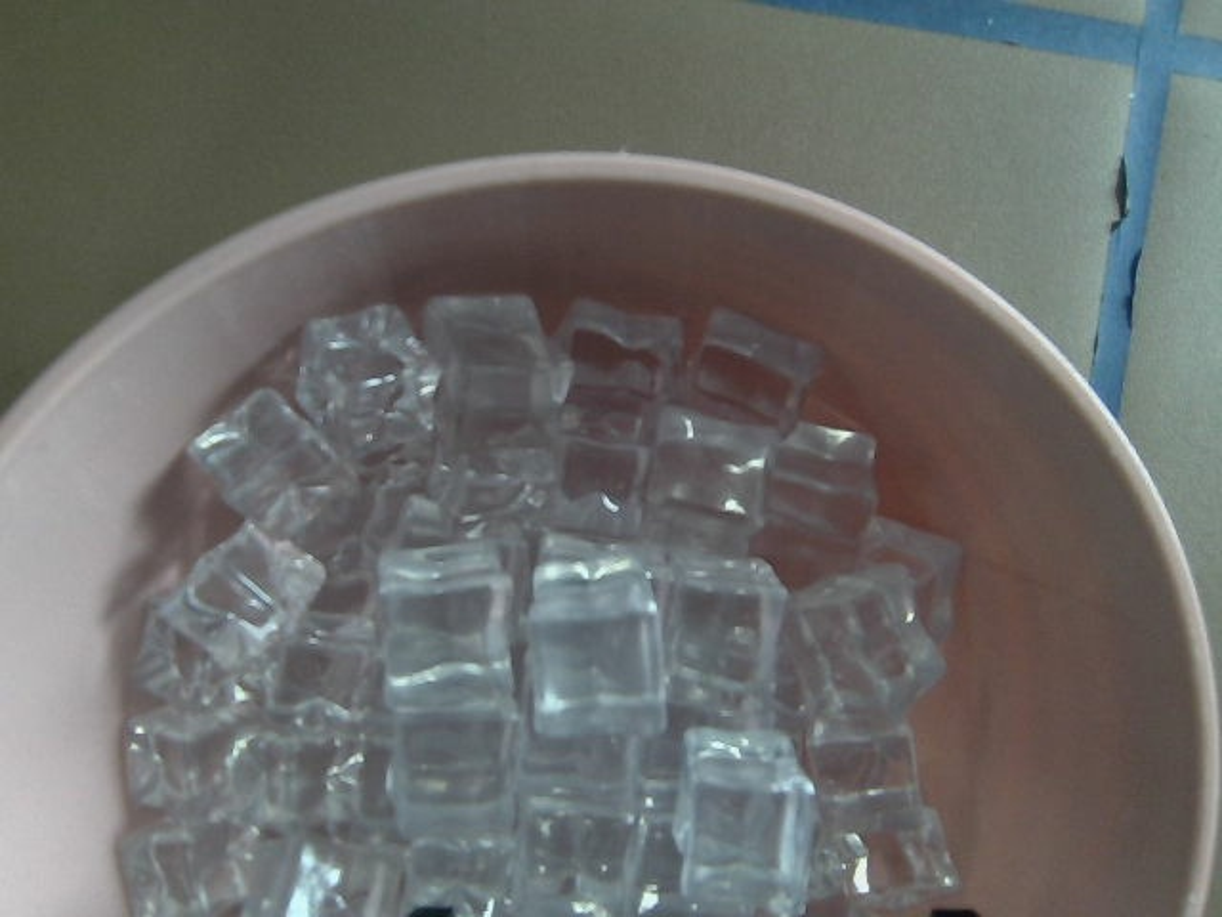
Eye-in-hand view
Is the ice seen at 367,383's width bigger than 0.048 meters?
No
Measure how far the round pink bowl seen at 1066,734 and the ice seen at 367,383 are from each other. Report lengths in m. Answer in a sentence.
My estimate is 0.145 meters.
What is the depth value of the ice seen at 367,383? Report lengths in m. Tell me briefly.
Approximately 0.154 meters.
